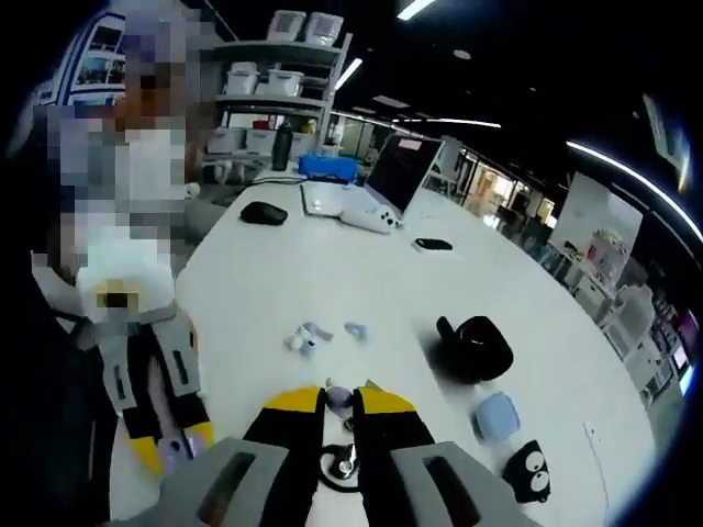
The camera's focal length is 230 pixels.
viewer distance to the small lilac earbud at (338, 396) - 0.113 m
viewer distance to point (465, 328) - 0.267 m
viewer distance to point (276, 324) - 0.243 m
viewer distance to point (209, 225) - 0.751 m
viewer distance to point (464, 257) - 0.538 m
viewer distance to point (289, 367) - 0.203 m
